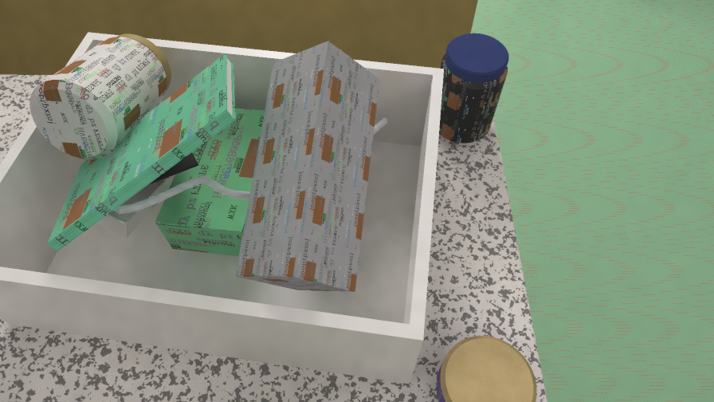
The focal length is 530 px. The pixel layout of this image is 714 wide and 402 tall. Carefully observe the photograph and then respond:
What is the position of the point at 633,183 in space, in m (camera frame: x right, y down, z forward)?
(0.832, -0.052, 1.583)

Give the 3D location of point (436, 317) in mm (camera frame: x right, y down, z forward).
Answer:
(80, 117, 532)

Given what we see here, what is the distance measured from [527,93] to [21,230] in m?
1.621

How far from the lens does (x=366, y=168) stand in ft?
1.530

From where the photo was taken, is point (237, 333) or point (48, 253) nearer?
point (237, 333)

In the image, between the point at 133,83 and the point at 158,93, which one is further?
the point at 158,93

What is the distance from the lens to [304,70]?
0.452m

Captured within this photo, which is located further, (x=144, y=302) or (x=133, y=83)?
(x=133, y=83)

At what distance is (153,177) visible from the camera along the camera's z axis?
407 mm

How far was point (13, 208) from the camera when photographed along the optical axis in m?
0.494

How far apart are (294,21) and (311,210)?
54.9 cm

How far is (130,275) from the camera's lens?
0.552m

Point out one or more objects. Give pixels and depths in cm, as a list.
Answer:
- book [149,150]: 42.9 cm
- box [311,173]: 41.3 cm
- jar [100,96]: 45.8 cm

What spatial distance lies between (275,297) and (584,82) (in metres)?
1.637

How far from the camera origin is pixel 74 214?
1.410 ft

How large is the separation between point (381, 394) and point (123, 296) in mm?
243

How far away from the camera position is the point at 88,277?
55.0cm

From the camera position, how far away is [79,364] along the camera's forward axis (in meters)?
0.503
